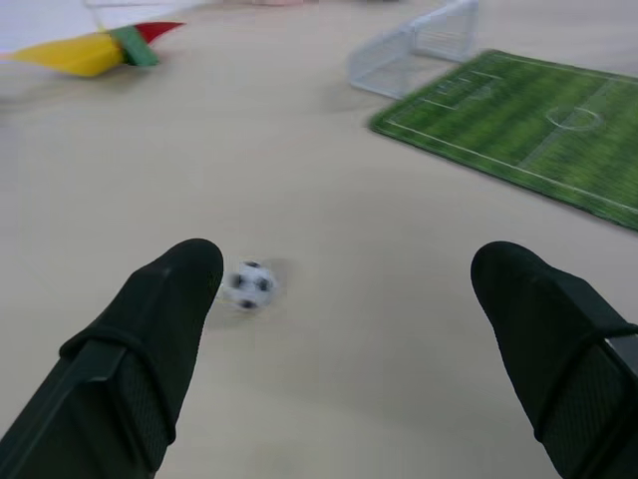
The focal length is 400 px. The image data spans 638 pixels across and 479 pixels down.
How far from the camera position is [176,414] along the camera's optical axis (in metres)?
0.073

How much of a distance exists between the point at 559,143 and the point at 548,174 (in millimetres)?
40

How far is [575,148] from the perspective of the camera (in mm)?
254

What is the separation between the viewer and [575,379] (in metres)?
0.066

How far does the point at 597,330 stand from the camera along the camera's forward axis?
0.207ft

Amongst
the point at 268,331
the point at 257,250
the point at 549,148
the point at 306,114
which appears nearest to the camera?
the point at 268,331

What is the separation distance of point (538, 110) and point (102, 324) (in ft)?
1.077

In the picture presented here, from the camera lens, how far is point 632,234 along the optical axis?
0.642 ft

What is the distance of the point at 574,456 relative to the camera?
2.59 inches

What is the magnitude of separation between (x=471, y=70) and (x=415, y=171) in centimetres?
17.5

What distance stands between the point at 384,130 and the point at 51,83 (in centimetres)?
38.8

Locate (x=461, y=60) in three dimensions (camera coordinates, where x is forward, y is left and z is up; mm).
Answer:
(384, -141, 178)

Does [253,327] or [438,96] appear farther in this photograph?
[438,96]

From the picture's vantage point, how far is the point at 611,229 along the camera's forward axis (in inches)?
7.88

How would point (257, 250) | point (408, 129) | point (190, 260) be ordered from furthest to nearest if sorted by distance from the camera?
1. point (408, 129)
2. point (257, 250)
3. point (190, 260)

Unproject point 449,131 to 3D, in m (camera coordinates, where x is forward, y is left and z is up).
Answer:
(0.285, -0.095, 0.080)

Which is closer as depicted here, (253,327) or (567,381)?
(567,381)

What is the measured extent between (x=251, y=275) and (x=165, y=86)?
310mm

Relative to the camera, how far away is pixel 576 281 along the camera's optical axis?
0.242 ft

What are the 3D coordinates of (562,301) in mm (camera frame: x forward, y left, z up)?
(70, -44, -11)

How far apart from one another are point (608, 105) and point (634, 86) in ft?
0.151

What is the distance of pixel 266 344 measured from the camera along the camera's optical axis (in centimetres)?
16.9

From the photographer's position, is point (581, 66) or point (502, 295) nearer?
point (502, 295)
